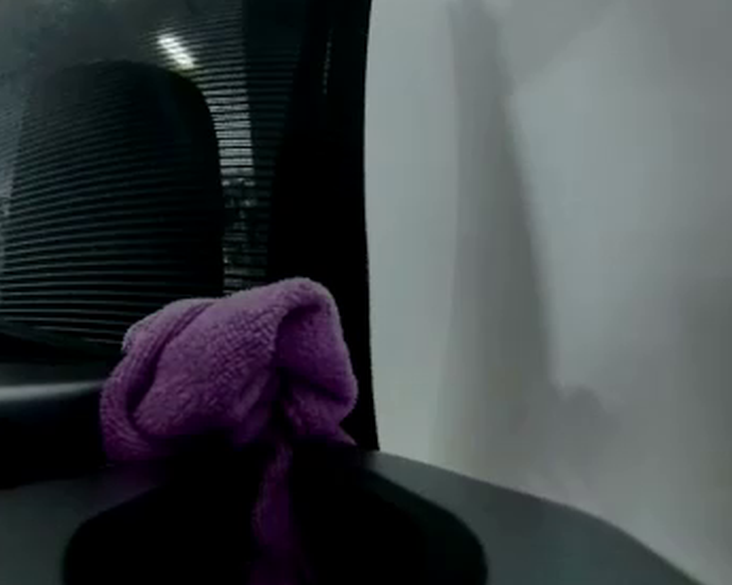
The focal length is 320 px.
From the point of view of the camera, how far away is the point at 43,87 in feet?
0.36

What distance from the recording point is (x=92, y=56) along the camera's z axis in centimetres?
11.4

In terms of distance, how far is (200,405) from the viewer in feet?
0.24

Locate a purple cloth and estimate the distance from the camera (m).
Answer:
(234, 371), 0.077 m

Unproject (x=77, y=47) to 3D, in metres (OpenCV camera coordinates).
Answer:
(-0.164, -0.155, 0.113)

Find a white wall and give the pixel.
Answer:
(633, 138)

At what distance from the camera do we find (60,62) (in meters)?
0.11

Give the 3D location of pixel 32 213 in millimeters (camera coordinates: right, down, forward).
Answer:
(-169, -43, 106)

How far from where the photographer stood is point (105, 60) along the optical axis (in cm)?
11.5

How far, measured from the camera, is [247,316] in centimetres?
8.0

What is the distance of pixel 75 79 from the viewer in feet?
0.37

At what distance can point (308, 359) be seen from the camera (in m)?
0.09
